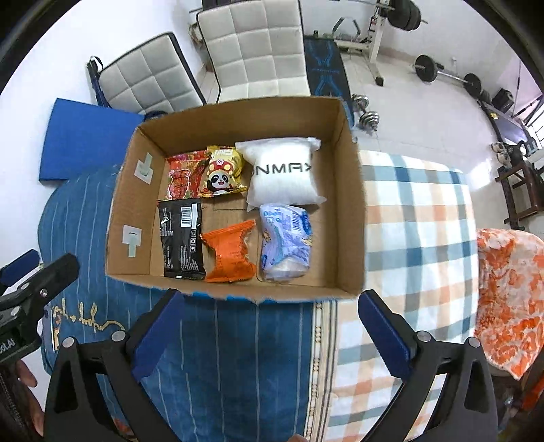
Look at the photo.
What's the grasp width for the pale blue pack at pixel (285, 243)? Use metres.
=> 0.070 m
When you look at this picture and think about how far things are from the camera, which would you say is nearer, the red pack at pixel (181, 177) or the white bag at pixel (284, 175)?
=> The white bag
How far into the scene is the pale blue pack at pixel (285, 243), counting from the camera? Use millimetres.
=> 258 mm
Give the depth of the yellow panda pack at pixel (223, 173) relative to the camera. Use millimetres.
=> 305 mm
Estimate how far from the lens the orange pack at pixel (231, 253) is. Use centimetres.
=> 26.8 cm
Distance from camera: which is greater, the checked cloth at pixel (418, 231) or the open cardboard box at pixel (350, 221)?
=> The checked cloth
